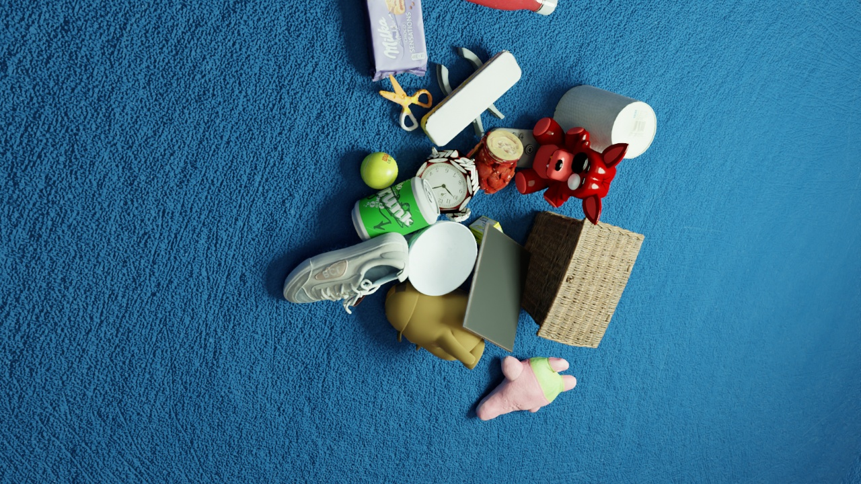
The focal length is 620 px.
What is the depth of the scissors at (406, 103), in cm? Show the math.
Edges: (388, 77), (432, 105)
Actual size across the view ≈ 9.0 cm
Size in the image = √((432 - 388)² + (105 - 77)²) = 52 px
Distance = focal length × actual size / size in the image = 620 × 9.0 / 52 = 107.3 cm
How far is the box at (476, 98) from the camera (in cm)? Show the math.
Edges: (427, 136), (516, 60)
Actual size across the view ≈ 20.9 cm
Size in the image = √((516 - 427)² + (136 - 60)²) = 117 px
Distance = focal length × actual size / size in the image = 620 × 20.9 / 117 = 110.8 cm
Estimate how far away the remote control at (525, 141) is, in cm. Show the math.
Edges: (503, 127), (530, 167)
Actual size across the view ≈ 9.5 cm
Size in the image = √((530 - 503)² + (167 - 127)²) = 48 px
Distance = focal length × actual size / size in the image = 620 × 9.5 / 48 = 122.7 cm
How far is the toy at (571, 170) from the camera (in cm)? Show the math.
Edges: (534, 126), (621, 160)
Actual size across the view ≈ 17.5 cm
Size in the image = √((621 - 534)² + (160 - 126)²) = 93 px
Distance = focal length × actual size / size in the image = 620 × 17.5 / 93 = 116.7 cm
